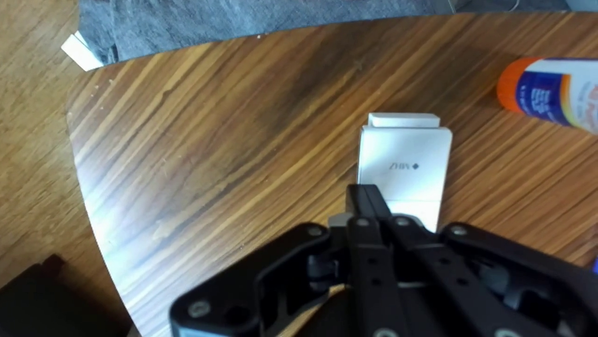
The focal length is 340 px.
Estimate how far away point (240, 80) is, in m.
0.173
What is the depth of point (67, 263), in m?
1.323
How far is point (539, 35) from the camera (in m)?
0.165
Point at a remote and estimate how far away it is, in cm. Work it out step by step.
Position in the image: (405, 157)
Edges: (358, 159), (446, 175)
Size in the image = √((446 − 358)² + (175 − 159)²) = 89 px
Physical size ≈ 4.4 cm
Distance from the camera = focal length × physical size / size in the image = 340 × 4.4 / 89 = 16.8 cm
